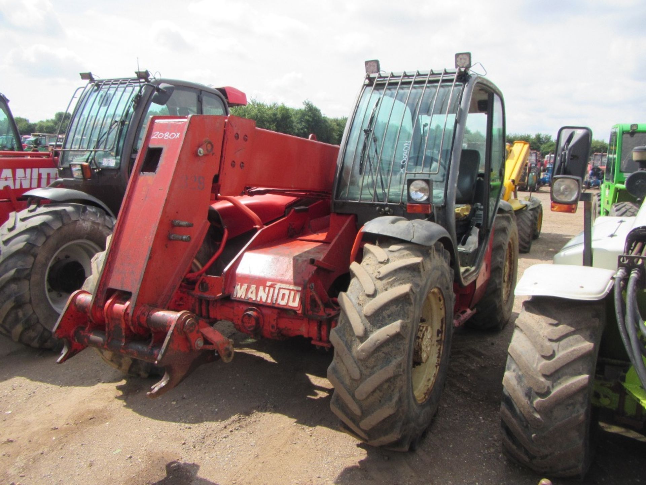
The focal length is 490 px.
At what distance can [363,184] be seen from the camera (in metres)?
3.91

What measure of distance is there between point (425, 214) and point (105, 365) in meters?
3.09

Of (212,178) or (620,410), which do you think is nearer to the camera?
(620,410)

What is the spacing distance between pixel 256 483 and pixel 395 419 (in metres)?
0.88

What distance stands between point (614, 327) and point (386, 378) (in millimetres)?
1416

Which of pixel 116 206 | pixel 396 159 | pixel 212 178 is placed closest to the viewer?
pixel 212 178

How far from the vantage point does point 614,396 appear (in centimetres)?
267

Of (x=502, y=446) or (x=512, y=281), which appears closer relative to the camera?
(x=502, y=446)

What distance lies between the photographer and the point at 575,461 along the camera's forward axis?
258 cm

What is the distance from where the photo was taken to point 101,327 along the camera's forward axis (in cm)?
309

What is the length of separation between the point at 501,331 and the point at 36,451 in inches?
172

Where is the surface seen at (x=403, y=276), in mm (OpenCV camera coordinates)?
(468, 198, 2863)

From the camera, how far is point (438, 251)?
10.7 ft

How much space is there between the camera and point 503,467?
298 centimetres

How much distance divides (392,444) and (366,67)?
118 inches

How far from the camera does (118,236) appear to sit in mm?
3164

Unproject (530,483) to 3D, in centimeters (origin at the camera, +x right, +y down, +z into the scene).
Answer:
(119, 138, 283)

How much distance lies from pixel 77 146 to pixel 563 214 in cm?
1678

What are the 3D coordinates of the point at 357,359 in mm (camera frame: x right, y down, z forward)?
(190, 649, 2740)

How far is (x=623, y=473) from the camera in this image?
2902mm

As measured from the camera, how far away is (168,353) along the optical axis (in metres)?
2.77

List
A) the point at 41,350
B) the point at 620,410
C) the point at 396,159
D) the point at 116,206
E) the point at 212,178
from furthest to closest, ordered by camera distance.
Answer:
the point at 116,206, the point at 41,350, the point at 396,159, the point at 212,178, the point at 620,410

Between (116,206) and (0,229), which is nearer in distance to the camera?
(0,229)
